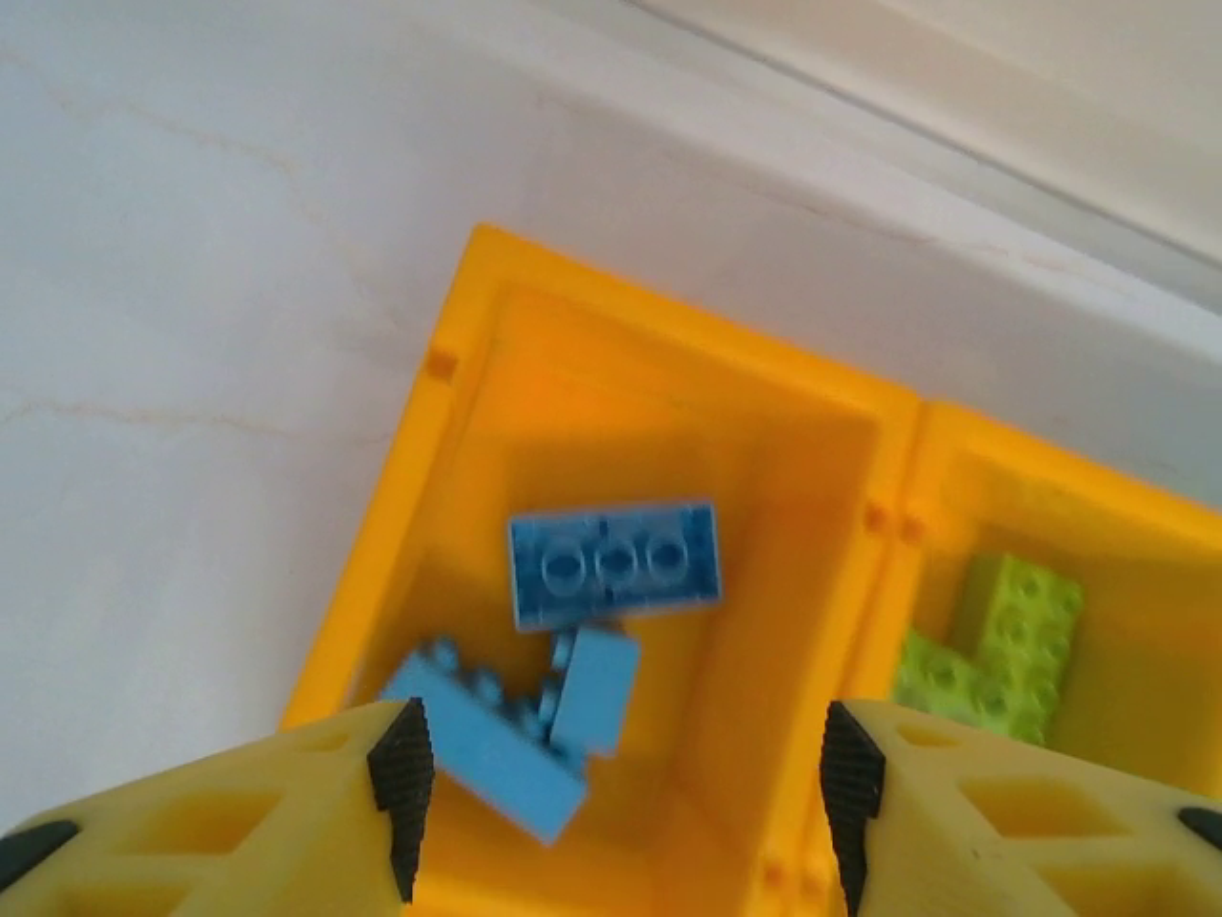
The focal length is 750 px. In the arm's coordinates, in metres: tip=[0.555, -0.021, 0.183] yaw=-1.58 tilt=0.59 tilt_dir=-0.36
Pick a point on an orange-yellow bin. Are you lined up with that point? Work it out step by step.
Orange-yellow bin: at (575, 390)
Where the gripper would land: (524, 621)
Offset right in the image ≈ 0.018 m
Offset up in the image ≈ 0.072 m
Image right, in the arm's axes = (cos(yaw), sin(yaw)) = (cos(-1.58), sin(-1.58)) = (-0.009, -1.000)
Image up, in the arm's axes = (-sin(yaw), cos(yaw)) = (1.000, -0.009)
Move = offset right * image right + offset up * image up = 0.018 * (-0.009, -1.000) + 0.072 * (1.000, -0.009) = (0.072, -0.019) m
Goal = tip + move = (0.555, -0.021) + (0.072, -0.019) = (0.627, -0.040) m
Distance to move = sqrt(0.072^2 + (-0.019)^2) = 0.074 m
Lined up (within 0.02 m)? 0.074 >= 0.02, so no
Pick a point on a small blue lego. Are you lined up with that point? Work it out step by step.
Small blue lego: at (596, 660)
Where the gripper would land: (524, 621)
Offset right in the image ≈ 0.018 m
Offset up in the image ≈ -0.010 m
Image right, in the arm's axes = (cos(yaw), sin(yaw)) = (cos(-1.58), sin(-1.58)) = (-0.009, -1.000)
Image up, in the arm's axes = (-sin(yaw), cos(yaw)) = (1.000, -0.009)
Move = offset right * image right + offset up * image up = 0.018 * (-0.009, -1.000) + (-0.010) * (1.000, -0.009) = (-0.010, -0.018) m
Goal = tip + move = (0.555, -0.021) + (-0.010, -0.018) = (0.545, -0.039) m
Distance to move = sqrt((-0.010)^2 + (-0.018)^2) = 0.021 m
Lined up (within 0.02 m)? 0.021 >= 0.02, so no
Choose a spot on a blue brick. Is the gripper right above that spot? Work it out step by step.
Blue brick: at (638, 558)
Where the gripper would land: (524, 621)
Offset right in the image ≈ 0.034 m
Offset up in the image ≈ 0.017 m
Image right, in the arm's axes = (cos(yaw), sin(yaw)) = (cos(-1.58), sin(-1.58)) = (-0.009, -1.000)
Image up, in the arm's axes = (-sin(yaw), cos(yaw)) = (1.000, -0.009)
Move = offset right * image right + offset up * image up = 0.034 * (-0.009, -1.000) + 0.017 * (1.000, -0.009) = (0.017, -0.034) m
Goal = tip + move = (0.555, -0.021) + (0.017, -0.034) = (0.572, -0.055) m
Distance to move = sqrt(0.017^2 + (-0.034)^2) = 0.038 m
Lined up (within 0.02 m)? 0.038 >= 0.02, so no
